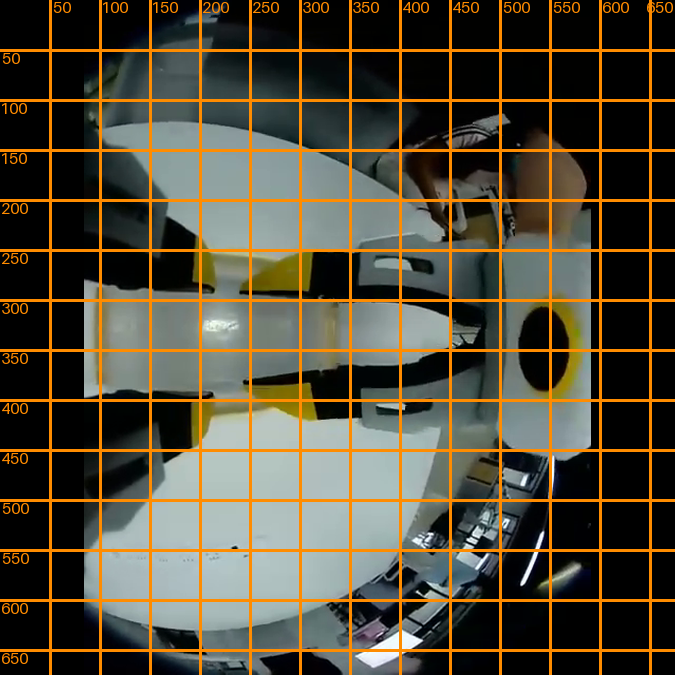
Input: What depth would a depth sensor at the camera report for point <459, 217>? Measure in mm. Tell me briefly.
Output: About 803 mm from the camera.
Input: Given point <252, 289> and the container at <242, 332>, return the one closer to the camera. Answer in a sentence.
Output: The closer one is point <252, 289>.
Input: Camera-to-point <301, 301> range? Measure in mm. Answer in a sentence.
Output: That's 249 mm.
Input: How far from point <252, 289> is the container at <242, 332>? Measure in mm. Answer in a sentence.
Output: I get 107 mm.
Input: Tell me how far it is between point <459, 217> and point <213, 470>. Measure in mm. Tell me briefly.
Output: Straight line: 1242 mm.
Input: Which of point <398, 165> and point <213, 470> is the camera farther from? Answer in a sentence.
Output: It would be point <398, 165>.
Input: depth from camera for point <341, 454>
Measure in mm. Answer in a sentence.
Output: Point <341, 454> sits about 293 mm away.
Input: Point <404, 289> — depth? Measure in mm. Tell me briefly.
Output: Roughly 96 mm from the viewpoint.
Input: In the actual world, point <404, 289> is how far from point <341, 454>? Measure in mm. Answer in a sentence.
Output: They're about 276 mm apart.
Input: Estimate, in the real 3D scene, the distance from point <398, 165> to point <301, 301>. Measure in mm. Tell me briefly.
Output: 855 mm
